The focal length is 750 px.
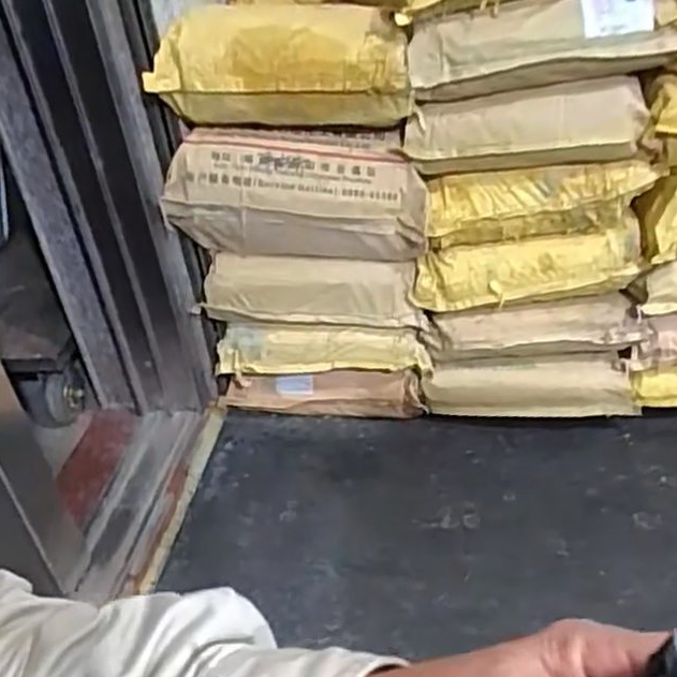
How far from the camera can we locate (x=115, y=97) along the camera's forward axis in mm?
1264

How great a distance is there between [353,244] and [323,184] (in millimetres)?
117

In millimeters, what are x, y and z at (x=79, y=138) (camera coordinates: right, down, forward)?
(-419, -321, 1278)

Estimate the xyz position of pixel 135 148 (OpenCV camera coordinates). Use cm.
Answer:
(-34.2, -31.9, 132.8)

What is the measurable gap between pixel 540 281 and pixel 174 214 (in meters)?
0.66

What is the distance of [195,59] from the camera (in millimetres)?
1198

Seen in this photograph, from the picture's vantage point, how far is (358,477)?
140.8 centimetres

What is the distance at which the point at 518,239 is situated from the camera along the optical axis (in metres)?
1.35

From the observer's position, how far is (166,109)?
50.98 inches

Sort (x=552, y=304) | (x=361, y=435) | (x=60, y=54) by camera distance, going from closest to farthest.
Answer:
(x=60, y=54)
(x=552, y=304)
(x=361, y=435)

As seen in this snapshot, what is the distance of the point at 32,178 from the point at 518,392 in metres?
0.98

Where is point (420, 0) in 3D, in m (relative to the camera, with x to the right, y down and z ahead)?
(0.125, -0.508, 1.171)

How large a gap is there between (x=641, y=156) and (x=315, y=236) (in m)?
0.56

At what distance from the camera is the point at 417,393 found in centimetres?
149.7

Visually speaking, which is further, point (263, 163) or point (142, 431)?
point (142, 431)

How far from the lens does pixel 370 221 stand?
4.368ft

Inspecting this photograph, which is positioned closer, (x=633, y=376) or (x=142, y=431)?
(x=633, y=376)

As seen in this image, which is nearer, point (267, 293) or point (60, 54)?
point (60, 54)

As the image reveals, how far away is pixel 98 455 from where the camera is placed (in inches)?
58.29

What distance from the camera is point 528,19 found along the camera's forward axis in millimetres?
1170

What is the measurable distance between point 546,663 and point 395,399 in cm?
132.4

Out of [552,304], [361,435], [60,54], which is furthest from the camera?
[361,435]

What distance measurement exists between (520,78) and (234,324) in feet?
2.19
